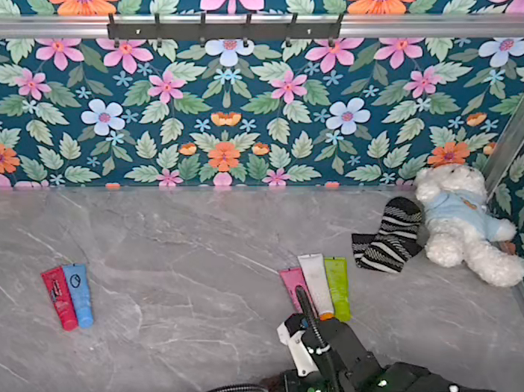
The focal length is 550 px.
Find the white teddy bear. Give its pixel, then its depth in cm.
(462, 229), 104.6 cm
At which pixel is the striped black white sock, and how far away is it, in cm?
(402, 234), 111.8 cm
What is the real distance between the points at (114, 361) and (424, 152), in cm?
78.1
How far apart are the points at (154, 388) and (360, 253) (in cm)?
49.1
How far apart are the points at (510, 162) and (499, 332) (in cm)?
39.0
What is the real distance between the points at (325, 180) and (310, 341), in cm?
63.4
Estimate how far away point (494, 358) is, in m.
0.98
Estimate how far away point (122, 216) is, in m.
1.17
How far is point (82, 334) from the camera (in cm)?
99.7
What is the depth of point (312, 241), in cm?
113.7
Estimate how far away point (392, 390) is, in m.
0.63
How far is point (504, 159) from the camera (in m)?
1.15
